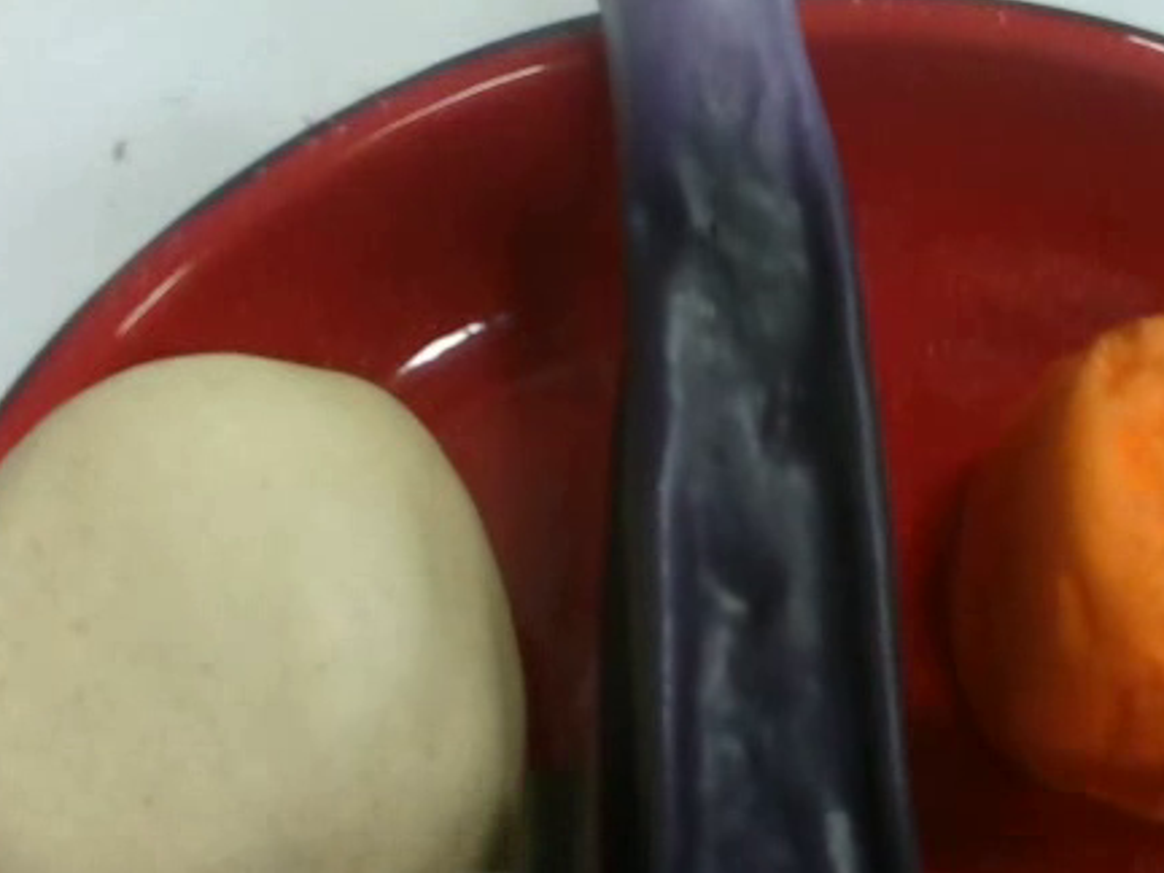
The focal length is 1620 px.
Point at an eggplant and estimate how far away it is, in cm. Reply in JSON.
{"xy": [758, 836], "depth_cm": 18.5}
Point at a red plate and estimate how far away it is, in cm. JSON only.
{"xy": [1062, 176], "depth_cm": 23.5}
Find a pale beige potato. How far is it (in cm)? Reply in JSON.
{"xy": [219, 674], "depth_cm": 17.5}
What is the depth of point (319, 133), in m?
0.228
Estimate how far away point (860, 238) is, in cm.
24.9
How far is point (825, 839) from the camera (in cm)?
18.5
